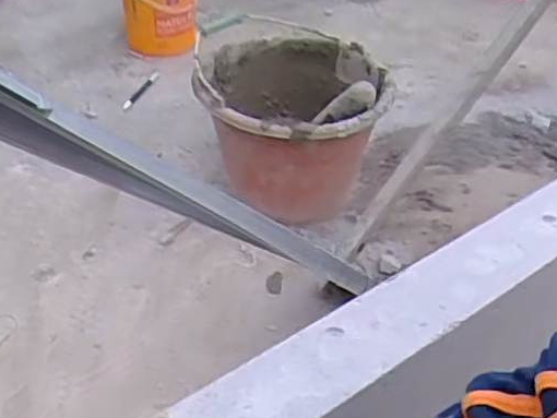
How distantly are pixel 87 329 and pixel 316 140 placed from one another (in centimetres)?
37.0

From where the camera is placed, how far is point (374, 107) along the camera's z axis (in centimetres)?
91.3

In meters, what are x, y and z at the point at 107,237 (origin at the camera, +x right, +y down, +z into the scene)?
(-0.246, 0.041, 1.003)

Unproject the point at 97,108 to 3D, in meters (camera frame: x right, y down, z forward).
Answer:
(-0.334, -0.185, 1.285)

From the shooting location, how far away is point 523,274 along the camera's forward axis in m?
0.644

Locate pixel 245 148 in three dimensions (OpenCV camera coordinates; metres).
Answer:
(-0.045, -0.081, 0.936)

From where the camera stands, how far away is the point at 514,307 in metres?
0.632

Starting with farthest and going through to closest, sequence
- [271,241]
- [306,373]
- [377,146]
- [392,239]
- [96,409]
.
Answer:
[377,146], [392,239], [96,409], [271,241], [306,373]

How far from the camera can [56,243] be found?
0.986 m

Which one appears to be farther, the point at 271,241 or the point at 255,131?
the point at 255,131

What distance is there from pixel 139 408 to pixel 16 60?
2.992ft

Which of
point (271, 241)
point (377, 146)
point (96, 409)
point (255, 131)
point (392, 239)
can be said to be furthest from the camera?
point (377, 146)

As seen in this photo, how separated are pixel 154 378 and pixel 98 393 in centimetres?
6.4

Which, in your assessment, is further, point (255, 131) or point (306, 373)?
point (255, 131)

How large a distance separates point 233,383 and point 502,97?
3.153 ft

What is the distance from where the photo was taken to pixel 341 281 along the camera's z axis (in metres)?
0.832

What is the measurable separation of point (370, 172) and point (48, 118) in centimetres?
77.7

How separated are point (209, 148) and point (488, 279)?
0.649 m

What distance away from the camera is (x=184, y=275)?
95.0 cm

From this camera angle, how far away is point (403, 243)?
39.60 inches

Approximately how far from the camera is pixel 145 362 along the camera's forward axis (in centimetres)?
82.4

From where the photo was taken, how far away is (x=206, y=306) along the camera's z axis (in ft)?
2.976

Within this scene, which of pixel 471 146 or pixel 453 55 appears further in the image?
pixel 453 55
